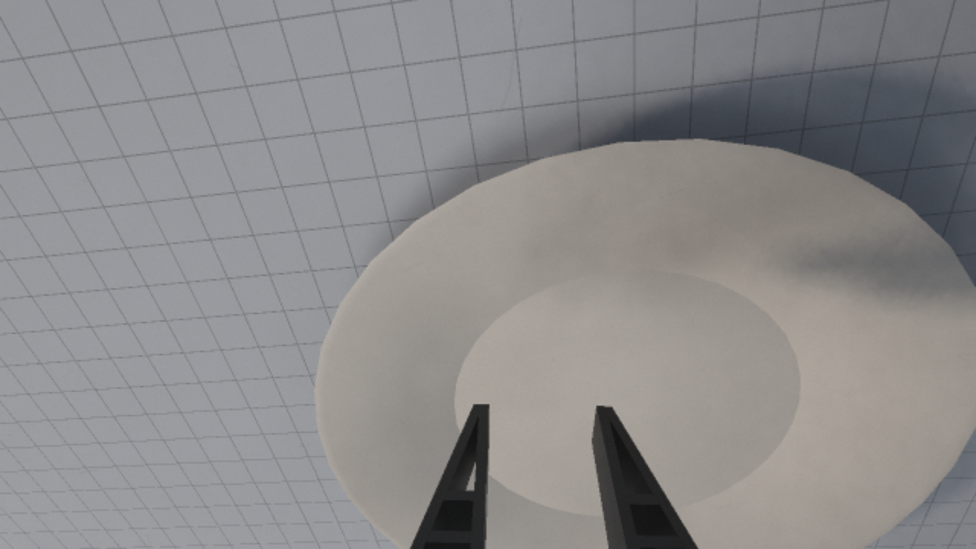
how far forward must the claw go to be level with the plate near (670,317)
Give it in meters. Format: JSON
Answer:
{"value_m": 0.044}
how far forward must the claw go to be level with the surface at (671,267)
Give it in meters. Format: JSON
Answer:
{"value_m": 0.043}
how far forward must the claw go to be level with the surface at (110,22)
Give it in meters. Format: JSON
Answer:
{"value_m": 0.050}
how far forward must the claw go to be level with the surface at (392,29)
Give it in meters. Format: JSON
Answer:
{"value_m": 0.048}
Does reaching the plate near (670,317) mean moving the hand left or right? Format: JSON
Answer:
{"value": "right"}
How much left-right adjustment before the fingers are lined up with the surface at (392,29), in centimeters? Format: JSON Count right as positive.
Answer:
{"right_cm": -3.8}
